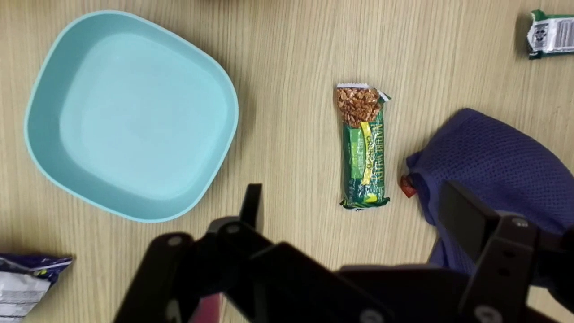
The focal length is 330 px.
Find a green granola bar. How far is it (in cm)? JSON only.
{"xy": [363, 152], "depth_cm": 34.2}
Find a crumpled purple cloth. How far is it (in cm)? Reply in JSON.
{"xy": [497, 161], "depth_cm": 31.2}
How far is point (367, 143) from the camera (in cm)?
34.0
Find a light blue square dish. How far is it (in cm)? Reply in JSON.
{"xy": [139, 116], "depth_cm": 34.4}
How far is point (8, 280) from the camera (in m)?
0.32
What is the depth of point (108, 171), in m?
0.35
